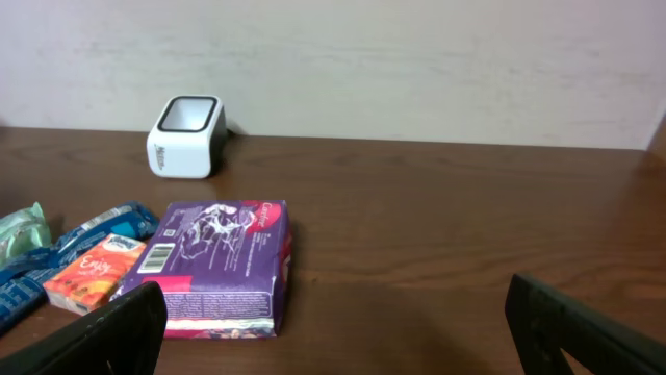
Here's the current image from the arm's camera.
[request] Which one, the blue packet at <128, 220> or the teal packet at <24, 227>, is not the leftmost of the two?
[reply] the blue packet
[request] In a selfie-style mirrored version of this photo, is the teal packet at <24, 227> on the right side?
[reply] yes
